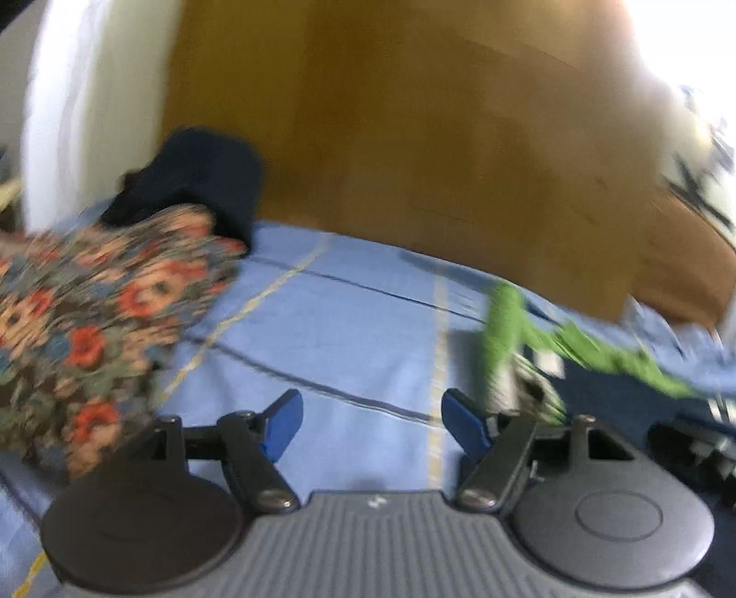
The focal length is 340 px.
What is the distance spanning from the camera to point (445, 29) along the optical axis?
0.974 feet

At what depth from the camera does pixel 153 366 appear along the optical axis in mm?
131

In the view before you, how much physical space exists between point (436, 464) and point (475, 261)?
0.32 meters

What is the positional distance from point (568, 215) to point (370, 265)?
0.27 m

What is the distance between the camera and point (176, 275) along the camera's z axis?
0.515ft

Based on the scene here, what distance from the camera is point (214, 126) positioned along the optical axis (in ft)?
1.24

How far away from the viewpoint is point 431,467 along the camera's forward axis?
6.38 inches

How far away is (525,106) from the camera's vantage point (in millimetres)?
330

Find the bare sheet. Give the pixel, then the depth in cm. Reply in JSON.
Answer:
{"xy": [331, 331], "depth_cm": 25.0}

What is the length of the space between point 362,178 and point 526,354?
0.920 ft

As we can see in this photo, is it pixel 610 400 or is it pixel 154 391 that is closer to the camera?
pixel 154 391

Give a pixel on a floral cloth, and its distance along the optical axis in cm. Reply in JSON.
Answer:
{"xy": [88, 331], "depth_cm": 10.7}

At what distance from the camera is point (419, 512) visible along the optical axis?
55 millimetres

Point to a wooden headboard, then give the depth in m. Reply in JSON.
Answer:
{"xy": [414, 120], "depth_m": 0.357}

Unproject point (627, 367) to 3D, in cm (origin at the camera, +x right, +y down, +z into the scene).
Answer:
(24.0, 5.1, 25.9)

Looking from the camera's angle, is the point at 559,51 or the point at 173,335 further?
the point at 559,51

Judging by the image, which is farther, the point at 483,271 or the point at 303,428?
the point at 483,271

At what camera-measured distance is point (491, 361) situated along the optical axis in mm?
221

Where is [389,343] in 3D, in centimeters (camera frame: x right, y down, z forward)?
(0.9, 2.2, 25.3)

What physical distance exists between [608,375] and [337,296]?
0.25m
